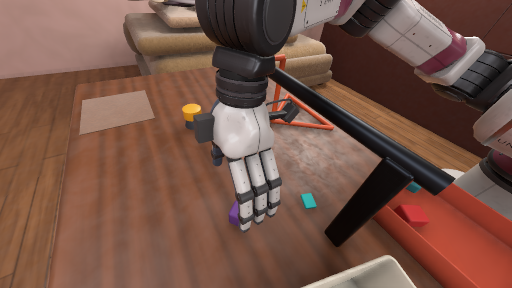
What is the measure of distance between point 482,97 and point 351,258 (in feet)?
1.53

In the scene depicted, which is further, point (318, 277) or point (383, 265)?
point (318, 277)

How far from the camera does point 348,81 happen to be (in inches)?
106.40

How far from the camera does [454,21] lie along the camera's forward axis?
167.5cm

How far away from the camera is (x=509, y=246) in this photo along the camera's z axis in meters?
0.37

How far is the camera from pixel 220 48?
193 millimetres

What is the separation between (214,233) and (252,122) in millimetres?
252

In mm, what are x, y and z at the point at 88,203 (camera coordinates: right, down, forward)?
(-336, 119, 371)

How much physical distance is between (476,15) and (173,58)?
8.542 ft

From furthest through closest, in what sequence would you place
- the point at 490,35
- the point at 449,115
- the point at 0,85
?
1. the point at 0,85
2. the point at 449,115
3. the point at 490,35

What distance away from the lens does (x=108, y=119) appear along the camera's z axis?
0.56m

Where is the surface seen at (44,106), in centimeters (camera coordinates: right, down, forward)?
(-209.7, -37.2, 183.4)

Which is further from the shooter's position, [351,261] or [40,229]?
[40,229]

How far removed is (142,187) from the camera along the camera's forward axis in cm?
40.6

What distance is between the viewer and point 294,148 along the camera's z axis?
53.8cm

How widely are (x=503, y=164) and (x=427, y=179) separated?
0.57 metres

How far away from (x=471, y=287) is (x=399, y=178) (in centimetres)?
25.0

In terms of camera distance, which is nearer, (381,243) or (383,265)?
(383,265)

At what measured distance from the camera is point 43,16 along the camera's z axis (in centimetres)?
202.3

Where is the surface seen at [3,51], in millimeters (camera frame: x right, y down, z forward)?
(-2768, -1014, 2028)

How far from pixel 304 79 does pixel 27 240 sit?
8.725 ft

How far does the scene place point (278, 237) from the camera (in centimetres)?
35.3

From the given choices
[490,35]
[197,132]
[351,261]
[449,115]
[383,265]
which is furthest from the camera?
[449,115]
